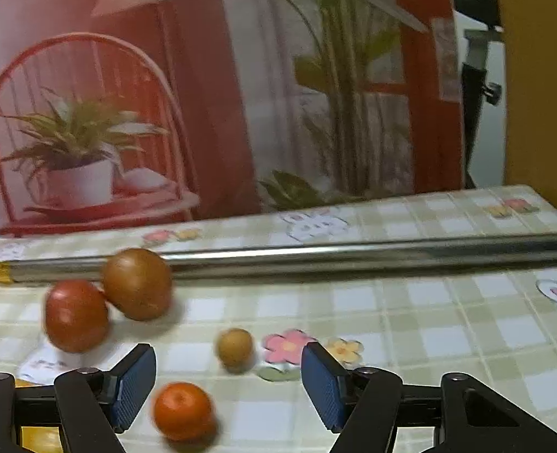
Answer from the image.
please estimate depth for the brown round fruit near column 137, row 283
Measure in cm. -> 32 cm
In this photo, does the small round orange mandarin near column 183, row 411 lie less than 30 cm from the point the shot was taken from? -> yes
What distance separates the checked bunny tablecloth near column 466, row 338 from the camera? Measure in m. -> 0.28 m
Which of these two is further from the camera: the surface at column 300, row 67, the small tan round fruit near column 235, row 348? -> the surface at column 300, row 67
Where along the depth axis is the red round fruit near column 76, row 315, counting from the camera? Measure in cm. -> 29 cm
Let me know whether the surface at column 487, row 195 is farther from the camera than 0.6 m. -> no
